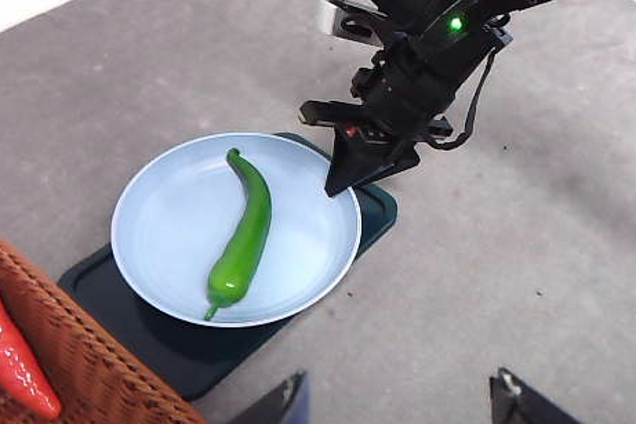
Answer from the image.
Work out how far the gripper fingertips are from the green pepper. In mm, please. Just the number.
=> 399
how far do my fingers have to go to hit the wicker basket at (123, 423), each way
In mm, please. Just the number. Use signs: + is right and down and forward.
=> -187, 177, 245
